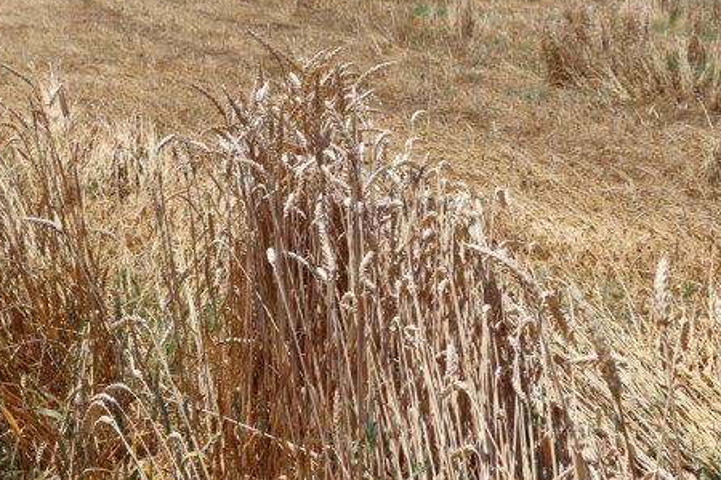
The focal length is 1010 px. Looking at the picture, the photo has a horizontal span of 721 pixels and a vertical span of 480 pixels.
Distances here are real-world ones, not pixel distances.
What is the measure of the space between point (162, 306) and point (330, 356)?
1.38 feet

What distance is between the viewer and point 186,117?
5.29 m

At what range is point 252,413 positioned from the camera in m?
1.90

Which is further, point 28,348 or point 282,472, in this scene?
point 28,348

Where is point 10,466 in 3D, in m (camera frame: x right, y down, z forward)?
(-0.71, 0.46, 2.03)

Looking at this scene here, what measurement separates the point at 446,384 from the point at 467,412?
6cm

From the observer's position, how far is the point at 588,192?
399 centimetres

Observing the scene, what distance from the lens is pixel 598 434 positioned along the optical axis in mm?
1930

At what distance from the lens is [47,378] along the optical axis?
2.30m

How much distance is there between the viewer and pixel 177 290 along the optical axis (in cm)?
184

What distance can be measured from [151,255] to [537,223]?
1474mm

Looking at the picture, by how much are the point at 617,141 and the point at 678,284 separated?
6.16ft

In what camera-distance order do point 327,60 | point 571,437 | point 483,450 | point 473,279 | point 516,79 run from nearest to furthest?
point 571,437 < point 483,450 < point 473,279 < point 327,60 < point 516,79

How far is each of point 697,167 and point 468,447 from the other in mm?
3242

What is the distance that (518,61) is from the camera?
713 cm

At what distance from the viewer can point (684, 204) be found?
3.82 meters

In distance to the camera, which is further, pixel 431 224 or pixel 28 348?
pixel 28 348

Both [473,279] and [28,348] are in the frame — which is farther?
[28,348]

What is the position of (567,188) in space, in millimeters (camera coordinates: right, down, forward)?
(818, -207, 4021)

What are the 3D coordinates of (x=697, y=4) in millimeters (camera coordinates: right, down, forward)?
(3195, -2244, 9629)

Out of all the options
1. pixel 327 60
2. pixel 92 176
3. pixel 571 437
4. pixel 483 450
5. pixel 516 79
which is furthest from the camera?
pixel 516 79

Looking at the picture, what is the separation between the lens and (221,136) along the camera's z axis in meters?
2.05

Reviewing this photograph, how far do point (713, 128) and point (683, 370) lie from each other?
2.55 m
